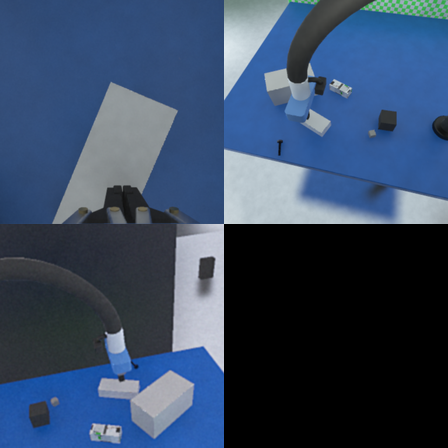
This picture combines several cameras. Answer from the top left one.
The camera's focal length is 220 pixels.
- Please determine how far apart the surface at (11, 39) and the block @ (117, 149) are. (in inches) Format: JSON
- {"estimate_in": 5.2}
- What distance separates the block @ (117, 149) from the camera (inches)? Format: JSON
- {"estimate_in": 6.5}
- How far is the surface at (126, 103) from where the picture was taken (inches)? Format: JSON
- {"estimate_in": 6.5}
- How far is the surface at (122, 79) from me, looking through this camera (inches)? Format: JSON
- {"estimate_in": 7.8}
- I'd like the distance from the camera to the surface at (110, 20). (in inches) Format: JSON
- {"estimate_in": 7.8}
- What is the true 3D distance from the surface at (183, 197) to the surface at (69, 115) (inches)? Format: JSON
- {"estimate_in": 5.0}
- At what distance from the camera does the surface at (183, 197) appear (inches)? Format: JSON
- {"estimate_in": 7.9}
